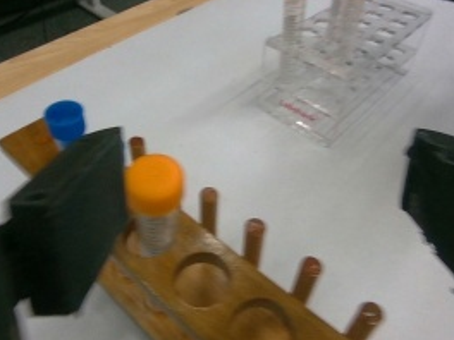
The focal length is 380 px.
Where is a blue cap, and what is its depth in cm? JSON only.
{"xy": [64, 112], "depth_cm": 16.2}
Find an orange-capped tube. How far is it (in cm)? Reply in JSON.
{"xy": [155, 177], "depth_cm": 13.1}
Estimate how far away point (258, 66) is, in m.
0.41
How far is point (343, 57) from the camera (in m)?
0.30
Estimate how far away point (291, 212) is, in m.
0.27
